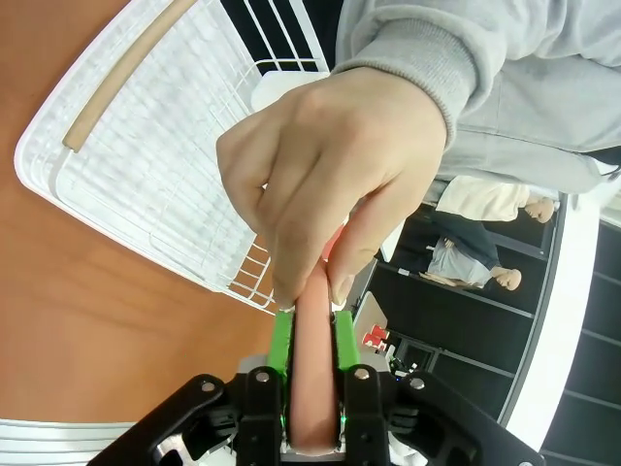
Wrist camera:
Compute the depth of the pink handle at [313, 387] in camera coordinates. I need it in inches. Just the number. 4.6
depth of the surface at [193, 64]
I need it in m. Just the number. 0.396
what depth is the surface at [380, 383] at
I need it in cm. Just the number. 11.2
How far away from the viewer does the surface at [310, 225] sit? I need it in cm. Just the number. 16.8
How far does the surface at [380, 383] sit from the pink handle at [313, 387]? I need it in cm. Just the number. 2.3
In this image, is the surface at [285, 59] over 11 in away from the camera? Yes
